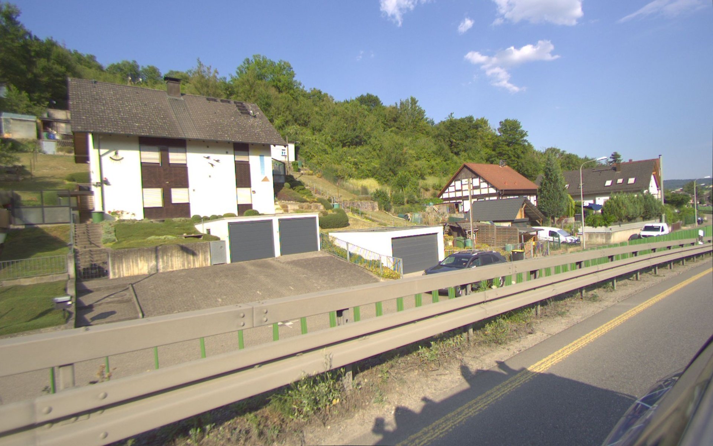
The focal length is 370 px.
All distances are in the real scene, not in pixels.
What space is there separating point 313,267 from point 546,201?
30576 millimetres

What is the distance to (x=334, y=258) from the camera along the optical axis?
21.7m

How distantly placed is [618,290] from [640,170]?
65.4 m

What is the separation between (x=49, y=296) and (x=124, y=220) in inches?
425

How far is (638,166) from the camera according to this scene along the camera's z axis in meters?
60.0

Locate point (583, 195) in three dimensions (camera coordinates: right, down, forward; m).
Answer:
(39.40, -3.82, 62.75)

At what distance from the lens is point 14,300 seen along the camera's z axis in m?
12.2

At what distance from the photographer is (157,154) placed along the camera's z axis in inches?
1008

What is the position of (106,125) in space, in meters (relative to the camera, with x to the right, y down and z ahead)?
(-15.67, -5.70, 23.51)

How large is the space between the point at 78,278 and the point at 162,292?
4.92 metres

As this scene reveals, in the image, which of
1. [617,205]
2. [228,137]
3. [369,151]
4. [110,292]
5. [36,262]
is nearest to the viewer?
[110,292]

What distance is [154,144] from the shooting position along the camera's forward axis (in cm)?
2546

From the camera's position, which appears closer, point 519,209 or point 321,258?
point 321,258

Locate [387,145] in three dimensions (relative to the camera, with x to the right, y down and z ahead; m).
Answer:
(6.31, -12.46, 65.07)

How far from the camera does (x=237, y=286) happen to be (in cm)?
1643

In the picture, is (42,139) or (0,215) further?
(42,139)

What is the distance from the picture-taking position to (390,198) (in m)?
47.2

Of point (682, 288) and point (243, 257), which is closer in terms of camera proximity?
point (682, 288)

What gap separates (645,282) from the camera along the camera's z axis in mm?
8903

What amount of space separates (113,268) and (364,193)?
32.4m

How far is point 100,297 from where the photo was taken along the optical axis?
47.4 feet

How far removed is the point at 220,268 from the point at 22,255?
8679 mm

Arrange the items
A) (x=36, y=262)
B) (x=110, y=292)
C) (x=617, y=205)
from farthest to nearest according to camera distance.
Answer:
1. (x=617, y=205)
2. (x=36, y=262)
3. (x=110, y=292)
